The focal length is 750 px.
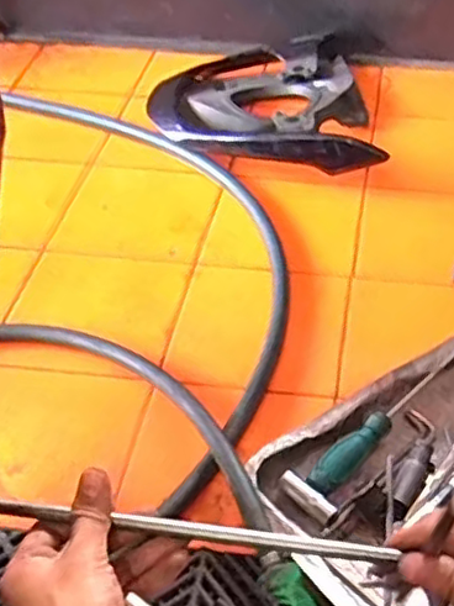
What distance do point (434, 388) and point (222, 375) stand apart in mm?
246

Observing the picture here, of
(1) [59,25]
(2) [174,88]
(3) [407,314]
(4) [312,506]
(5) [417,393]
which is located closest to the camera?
(4) [312,506]

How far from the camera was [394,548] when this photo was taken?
0.410 metres

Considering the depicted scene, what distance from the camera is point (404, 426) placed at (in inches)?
29.86

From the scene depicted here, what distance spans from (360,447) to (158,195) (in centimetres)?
51.4

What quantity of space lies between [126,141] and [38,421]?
492 mm

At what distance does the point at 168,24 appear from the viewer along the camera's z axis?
1.413 m

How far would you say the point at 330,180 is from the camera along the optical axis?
1057 mm

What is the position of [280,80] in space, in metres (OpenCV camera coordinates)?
(0.087, -0.339, 1.224)

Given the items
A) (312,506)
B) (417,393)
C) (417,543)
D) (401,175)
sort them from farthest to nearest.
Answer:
(401,175)
(417,393)
(312,506)
(417,543)

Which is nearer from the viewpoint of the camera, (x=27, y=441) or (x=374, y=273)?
(x=27, y=441)

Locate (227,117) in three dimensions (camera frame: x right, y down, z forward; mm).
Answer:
(5, -263, 1143)

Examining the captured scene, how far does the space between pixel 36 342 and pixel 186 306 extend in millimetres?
172

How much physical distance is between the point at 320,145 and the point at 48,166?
0.387m

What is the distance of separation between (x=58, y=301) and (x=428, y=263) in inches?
18.06

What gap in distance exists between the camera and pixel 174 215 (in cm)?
105.2

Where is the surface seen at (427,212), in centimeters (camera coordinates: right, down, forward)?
(26.5, -11.8, 99.5)

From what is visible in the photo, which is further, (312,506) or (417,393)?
(417,393)

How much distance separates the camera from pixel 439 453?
0.727 m

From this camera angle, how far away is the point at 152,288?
0.958 meters

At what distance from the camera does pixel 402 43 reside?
1.384m

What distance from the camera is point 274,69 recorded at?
4.205 ft

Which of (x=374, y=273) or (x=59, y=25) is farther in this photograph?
(x=59, y=25)
